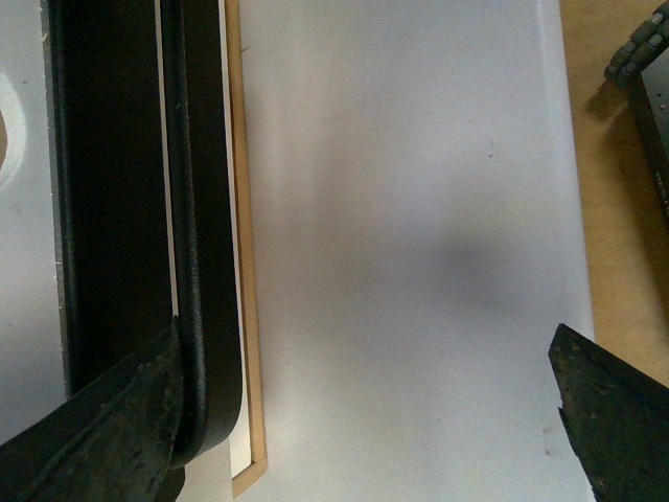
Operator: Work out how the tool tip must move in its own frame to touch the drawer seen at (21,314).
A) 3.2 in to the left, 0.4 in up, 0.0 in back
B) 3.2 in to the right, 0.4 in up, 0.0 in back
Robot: A
